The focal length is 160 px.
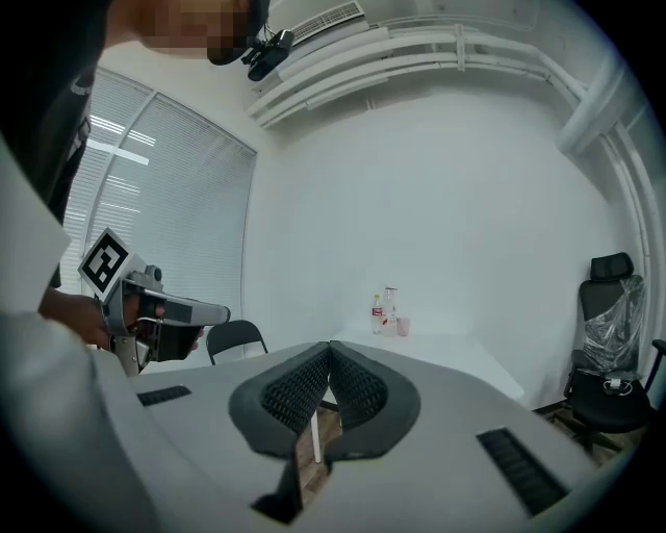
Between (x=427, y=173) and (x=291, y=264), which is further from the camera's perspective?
(x=291, y=264)

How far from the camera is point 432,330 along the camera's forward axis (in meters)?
0.80

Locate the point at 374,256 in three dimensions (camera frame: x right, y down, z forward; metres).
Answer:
(0.277, -0.052, 0.996)

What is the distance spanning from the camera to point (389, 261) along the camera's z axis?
949 millimetres

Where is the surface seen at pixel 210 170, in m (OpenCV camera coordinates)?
(-0.955, -0.749, 0.951)

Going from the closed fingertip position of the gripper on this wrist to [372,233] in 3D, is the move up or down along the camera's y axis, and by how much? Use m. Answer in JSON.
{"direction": "up", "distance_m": 0.259}

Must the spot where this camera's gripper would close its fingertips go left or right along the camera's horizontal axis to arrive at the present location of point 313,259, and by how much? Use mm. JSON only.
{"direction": "left", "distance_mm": 129}

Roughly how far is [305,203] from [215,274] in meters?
0.92

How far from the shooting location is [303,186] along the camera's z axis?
4.339ft

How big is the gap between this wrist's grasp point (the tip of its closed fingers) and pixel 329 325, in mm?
1067

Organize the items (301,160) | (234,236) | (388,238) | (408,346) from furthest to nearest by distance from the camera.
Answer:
(301,160), (234,236), (388,238), (408,346)

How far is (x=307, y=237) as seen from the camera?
1.25 metres

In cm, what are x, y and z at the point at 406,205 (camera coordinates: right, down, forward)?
(48.4, -38.2, 92.3)

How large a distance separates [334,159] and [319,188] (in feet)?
0.97

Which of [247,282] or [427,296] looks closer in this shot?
[427,296]

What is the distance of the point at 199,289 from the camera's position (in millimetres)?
905

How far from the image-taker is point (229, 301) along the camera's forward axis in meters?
1.09

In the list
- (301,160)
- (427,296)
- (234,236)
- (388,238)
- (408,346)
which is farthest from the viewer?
(301,160)

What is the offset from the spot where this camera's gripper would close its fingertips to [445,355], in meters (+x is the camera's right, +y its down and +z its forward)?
(0.501, 0.339, 0.426)

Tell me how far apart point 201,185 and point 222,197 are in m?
0.19

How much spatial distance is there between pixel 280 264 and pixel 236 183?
2.706 feet

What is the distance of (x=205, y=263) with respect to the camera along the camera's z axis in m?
0.96

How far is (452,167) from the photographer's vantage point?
790mm

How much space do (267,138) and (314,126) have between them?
533 mm

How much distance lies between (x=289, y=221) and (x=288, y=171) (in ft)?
1.87

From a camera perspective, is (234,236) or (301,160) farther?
(301,160)

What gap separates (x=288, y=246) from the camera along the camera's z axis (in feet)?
4.36
